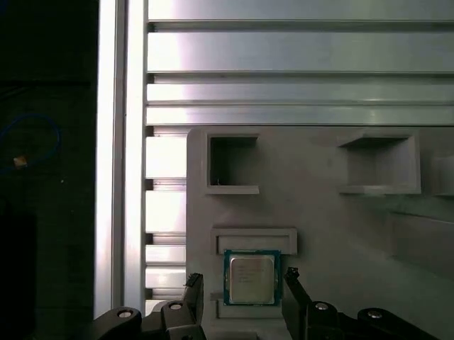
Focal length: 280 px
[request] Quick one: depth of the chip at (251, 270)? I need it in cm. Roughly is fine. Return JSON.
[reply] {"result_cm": 18}
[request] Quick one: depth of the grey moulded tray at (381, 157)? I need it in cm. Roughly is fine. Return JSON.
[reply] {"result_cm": 19}
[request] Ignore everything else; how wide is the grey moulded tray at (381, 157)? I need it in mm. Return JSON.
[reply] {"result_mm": 47}
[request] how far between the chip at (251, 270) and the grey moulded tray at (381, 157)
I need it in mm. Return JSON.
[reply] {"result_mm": 117}
